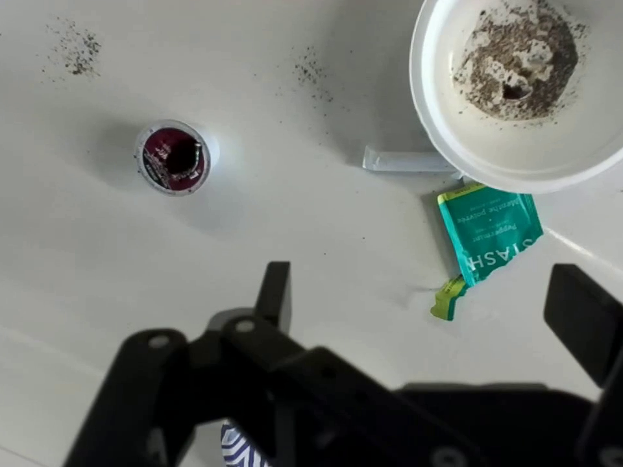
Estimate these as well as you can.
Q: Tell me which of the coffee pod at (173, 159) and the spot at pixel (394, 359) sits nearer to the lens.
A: the coffee pod at (173, 159)
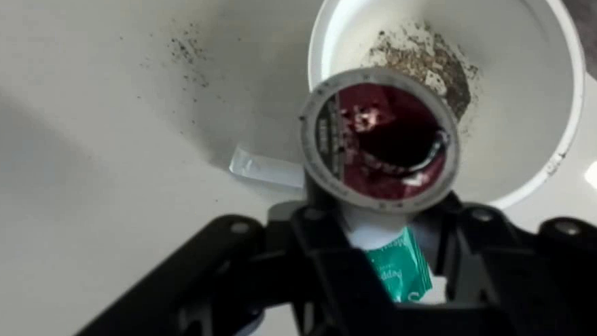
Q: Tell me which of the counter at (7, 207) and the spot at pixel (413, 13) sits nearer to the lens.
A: the counter at (7, 207)
